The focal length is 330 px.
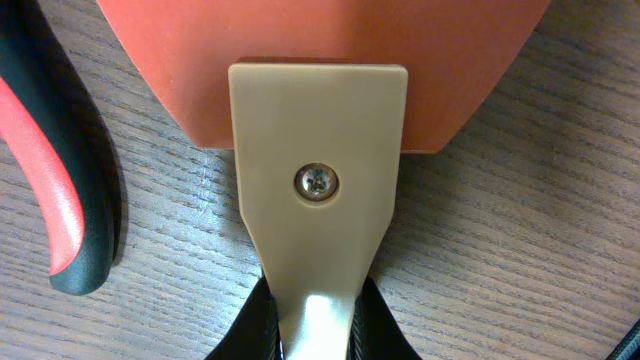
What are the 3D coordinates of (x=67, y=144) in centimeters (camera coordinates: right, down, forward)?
(-5.8, -0.8, 7.3)

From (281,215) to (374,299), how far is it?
32 mm

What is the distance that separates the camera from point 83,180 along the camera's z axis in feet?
0.250

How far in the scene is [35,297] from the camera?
3.97 inches

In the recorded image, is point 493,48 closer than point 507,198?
Yes

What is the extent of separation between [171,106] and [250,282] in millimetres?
55

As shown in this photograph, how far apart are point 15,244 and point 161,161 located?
2.14 inches

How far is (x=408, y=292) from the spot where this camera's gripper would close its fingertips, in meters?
0.027

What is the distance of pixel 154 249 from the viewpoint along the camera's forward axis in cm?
9.4

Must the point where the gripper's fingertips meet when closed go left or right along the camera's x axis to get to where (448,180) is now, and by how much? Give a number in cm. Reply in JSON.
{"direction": "right", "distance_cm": 3.4}

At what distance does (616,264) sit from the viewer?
0.303 ft

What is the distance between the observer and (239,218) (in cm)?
8.9

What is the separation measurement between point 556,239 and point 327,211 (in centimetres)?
6.9

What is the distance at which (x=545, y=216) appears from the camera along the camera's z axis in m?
0.087

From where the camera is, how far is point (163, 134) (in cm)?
8.1

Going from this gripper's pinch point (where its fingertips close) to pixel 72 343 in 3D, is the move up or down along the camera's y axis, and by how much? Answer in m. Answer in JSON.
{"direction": "down", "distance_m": 0.021}

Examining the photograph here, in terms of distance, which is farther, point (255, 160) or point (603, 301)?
point (603, 301)

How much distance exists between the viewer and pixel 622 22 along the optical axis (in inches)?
2.76

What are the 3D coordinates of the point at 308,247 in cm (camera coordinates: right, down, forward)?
(-0.3, 1.4, 7.0)

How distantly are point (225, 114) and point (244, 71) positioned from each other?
0.015m

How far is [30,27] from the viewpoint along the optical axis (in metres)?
0.073

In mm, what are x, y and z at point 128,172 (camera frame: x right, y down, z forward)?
(-51, -2, 85)

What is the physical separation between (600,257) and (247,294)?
0.103 metres

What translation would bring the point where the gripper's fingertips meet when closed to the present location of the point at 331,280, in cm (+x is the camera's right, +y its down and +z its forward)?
(0.3, -1.1, -2.1)
